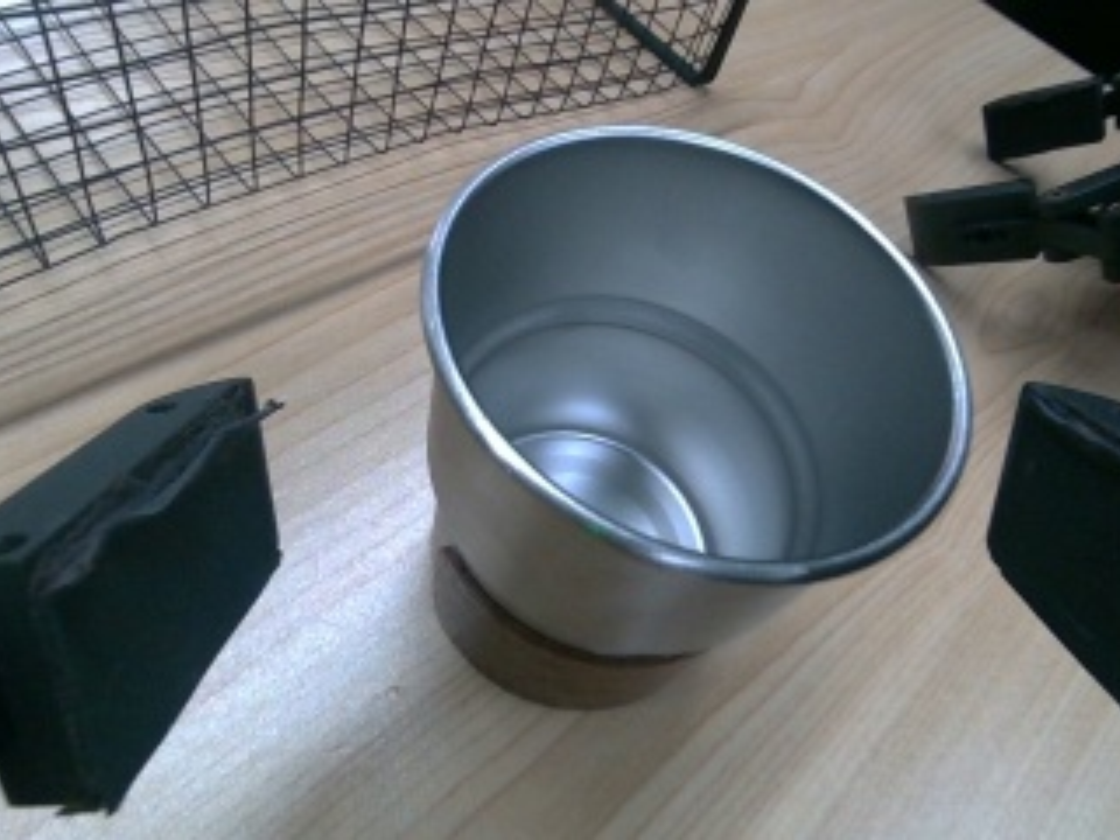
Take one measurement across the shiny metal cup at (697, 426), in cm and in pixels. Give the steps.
Real span ~ 8.4 cm
Edges: (689, 136), (704, 650)
Span in pixels = sqrt((704 - 689)**2 + (650 - 136)**2) = 514 px
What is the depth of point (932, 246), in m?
0.247
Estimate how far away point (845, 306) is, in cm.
13.2
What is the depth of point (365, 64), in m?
0.251
